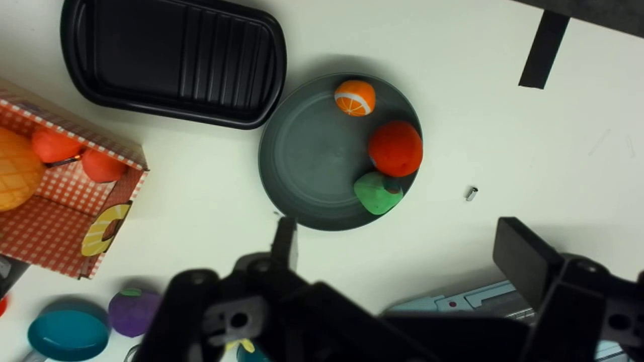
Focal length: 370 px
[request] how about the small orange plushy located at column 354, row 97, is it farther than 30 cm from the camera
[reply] yes
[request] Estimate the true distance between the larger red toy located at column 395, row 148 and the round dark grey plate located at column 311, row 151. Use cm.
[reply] 12.7 cm
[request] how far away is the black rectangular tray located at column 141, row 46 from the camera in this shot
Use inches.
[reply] 17.9 in
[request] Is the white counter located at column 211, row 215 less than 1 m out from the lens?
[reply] yes
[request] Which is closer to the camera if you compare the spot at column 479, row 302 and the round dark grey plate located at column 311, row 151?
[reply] the round dark grey plate located at column 311, row 151
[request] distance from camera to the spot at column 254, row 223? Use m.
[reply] 0.601 m
